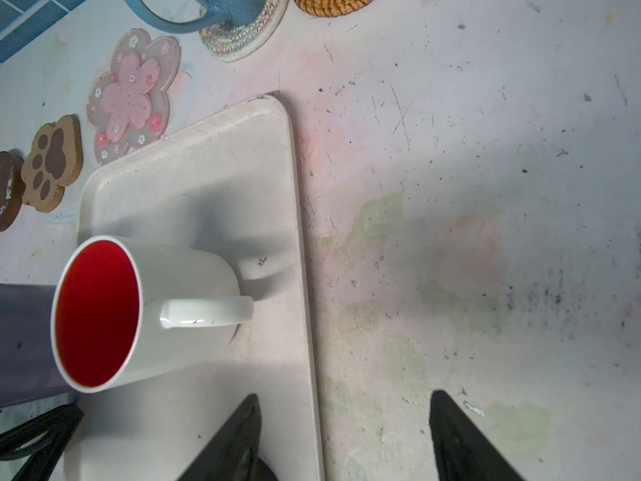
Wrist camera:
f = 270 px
Q1. What depth does the camera see the surface at (488, 376) at, in centimeters? Return JSON.
A1. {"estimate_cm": 14.6}

Q2. quick check: the surface at (310, 194) or the surface at (59, 189) closer to cam? Return JSON.
A2. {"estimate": "surface at (310, 194)"}

Q3. Tell me which of the surface at (107, 73) and the surface at (364, 303) is more distant from the lens. Return JSON.
A3. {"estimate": "surface at (107, 73)"}

Q4. distance from camera to the surface at (301, 342), in centimeters? Return JSON.
A4. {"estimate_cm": 19.7}

Q5. Depth to the surface at (121, 174), please. Give it in centimeters. Return JSON.
A5. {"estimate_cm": 32.5}

Q6. Give an estimate of the distance between the surface at (107, 73) and the surface at (121, 174). Give it in centimeters. Return JSON.
A6. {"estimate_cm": 13.9}

